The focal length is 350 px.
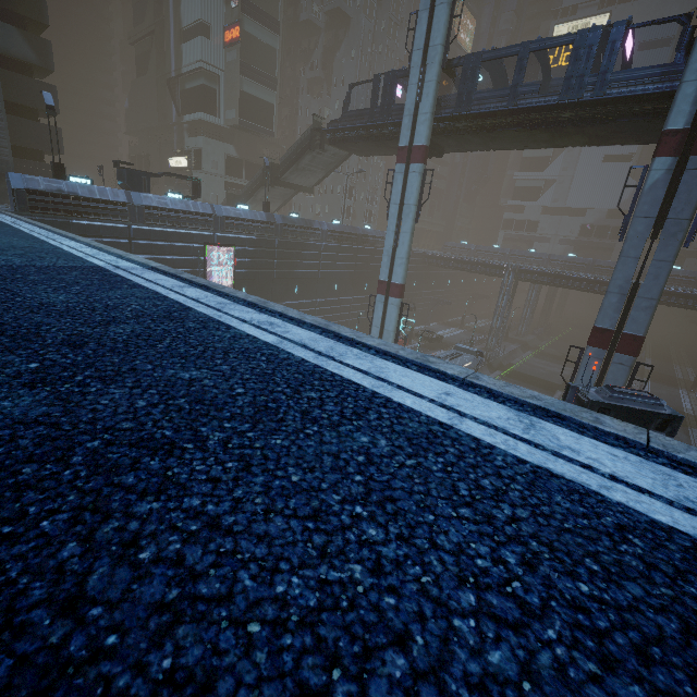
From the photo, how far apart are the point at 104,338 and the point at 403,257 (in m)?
23.6

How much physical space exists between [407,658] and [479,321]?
239ft

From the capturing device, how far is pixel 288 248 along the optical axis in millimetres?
33312

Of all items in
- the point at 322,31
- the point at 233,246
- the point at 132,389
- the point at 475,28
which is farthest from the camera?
the point at 475,28

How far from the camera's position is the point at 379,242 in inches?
1746

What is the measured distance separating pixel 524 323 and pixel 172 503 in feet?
214

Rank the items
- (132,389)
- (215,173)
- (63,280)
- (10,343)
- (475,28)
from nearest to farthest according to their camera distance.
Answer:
(132,389) → (10,343) → (63,280) → (215,173) → (475,28)

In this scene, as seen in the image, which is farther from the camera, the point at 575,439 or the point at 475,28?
the point at 475,28

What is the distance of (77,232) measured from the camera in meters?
21.0

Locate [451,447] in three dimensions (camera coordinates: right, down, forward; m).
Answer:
(0.58, 0.55, 1.96)

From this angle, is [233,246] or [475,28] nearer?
[233,246]

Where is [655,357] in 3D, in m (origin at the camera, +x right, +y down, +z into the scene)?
(50.86, 1.54, 57.81)

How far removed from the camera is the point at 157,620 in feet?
3.13

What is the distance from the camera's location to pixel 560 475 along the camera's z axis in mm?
1831

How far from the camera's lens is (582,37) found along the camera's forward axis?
17.6 metres

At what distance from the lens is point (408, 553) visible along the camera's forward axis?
4.12ft

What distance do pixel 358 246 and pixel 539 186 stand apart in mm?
58714

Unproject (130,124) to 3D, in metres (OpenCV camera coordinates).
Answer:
(-34.44, -35.30, 54.97)

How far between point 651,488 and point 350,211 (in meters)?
61.4

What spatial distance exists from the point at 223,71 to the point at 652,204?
47.8m

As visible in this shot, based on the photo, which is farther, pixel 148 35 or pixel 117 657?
pixel 148 35

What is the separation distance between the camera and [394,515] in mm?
1422

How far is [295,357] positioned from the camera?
3.00 meters
